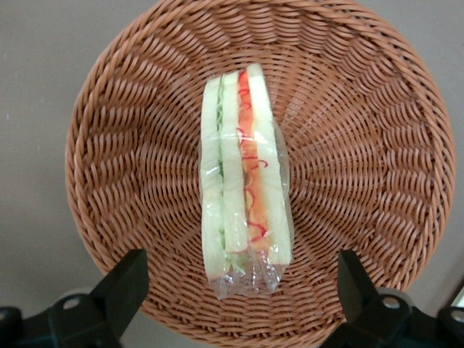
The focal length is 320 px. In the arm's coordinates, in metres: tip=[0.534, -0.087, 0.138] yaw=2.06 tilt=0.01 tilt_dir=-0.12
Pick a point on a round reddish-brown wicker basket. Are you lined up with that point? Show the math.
Round reddish-brown wicker basket: pixel (359, 108)
Where the gripper would land: (246, 246)
Gap right in the picture ≈ 0.089 m
Gap up in the picture ≈ 0.067 m
Picture right, in the arm's axes = (cos(yaw), sin(yaw)) = (cos(2.06), sin(2.06)) = (-0.470, 0.883)
Picture up, in the arm's axes = (-sin(yaw), cos(yaw)) = (-0.883, -0.470)
Move = gap right × picture right + gap up × picture up = 0.089 × (-0.470, 0.883) + 0.067 × (-0.883, -0.470) = (-0.101, 0.047) m
Goal = tip + move = (0.534, -0.087) + (-0.101, 0.047) = (0.433, -0.040) m
Length of the move = √((-0.101)² + 0.047²) = 0.111 m
Lined up (within 0.02 m)? 0.111 ≥ 0.02, so no
